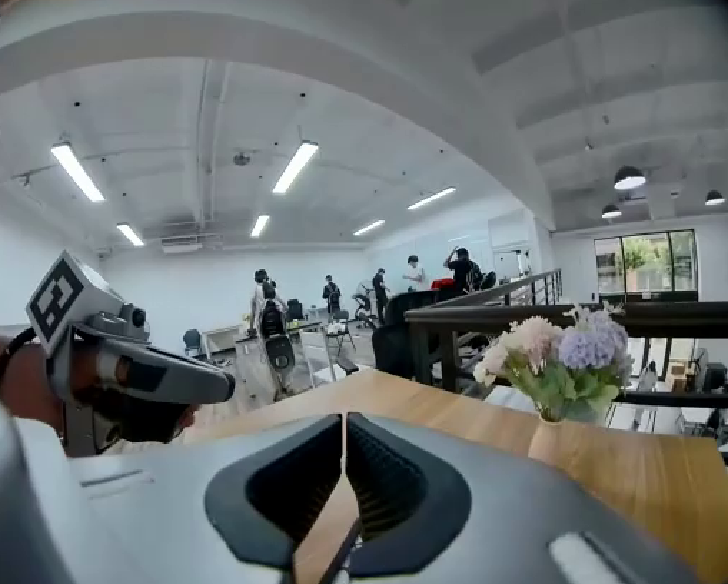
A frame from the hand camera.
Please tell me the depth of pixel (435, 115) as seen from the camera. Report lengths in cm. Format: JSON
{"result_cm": 117.3}

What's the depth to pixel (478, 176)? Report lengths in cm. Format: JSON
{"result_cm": 449.8}

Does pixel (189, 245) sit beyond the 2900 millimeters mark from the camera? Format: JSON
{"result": true}

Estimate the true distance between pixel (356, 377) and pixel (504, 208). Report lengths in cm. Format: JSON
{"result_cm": 540.7}

